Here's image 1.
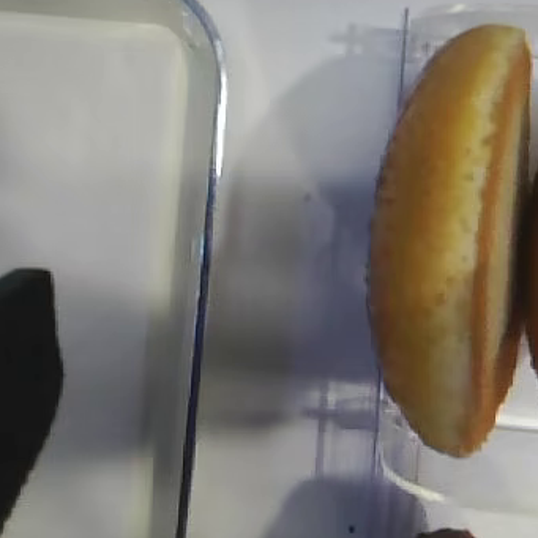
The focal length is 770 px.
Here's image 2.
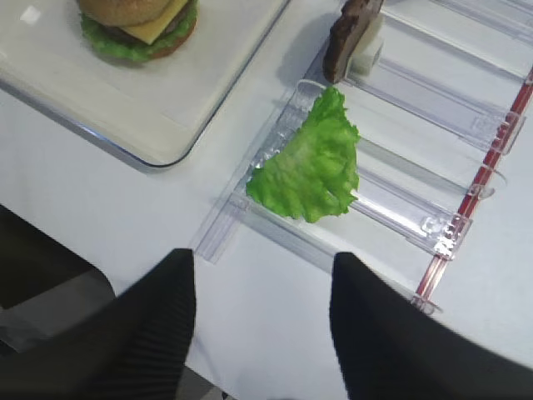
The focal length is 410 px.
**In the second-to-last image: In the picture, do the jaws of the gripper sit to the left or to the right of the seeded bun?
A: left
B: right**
A: left

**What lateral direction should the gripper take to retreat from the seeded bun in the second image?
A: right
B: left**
A: right

